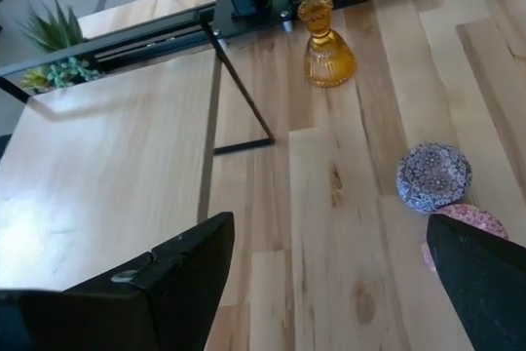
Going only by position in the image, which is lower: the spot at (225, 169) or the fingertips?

The fingertips.

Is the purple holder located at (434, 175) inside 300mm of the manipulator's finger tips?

Yes.

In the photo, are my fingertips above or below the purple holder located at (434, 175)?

Below.

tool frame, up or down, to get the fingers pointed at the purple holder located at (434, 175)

Down.

